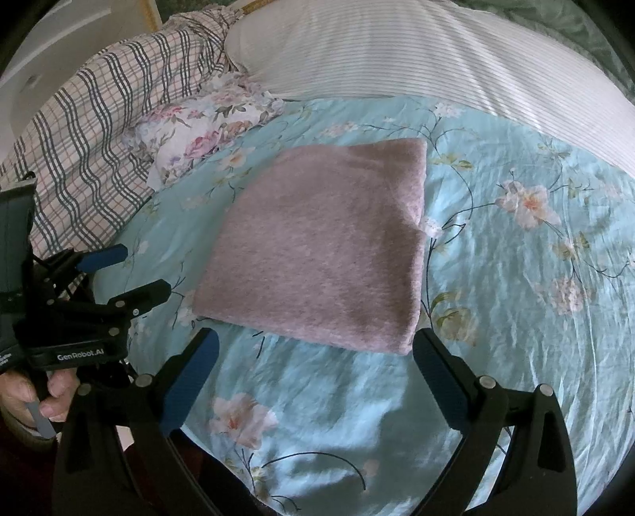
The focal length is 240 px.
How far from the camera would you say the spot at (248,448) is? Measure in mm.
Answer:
159 millimetres
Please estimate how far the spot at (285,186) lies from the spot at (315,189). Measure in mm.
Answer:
43 millimetres
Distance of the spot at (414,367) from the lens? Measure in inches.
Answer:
6.7 inches
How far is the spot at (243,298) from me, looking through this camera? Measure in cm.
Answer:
21.9 centimetres
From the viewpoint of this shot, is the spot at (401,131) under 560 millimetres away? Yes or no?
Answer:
yes
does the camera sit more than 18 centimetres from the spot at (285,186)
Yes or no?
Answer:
yes
